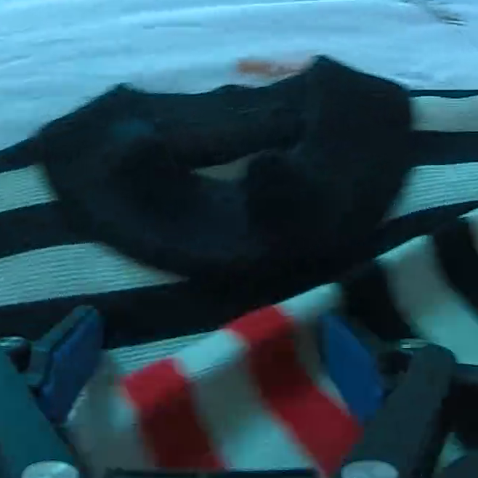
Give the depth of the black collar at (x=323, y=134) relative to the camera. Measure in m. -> 0.211 m.
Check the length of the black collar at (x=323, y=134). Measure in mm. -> 136 mm.
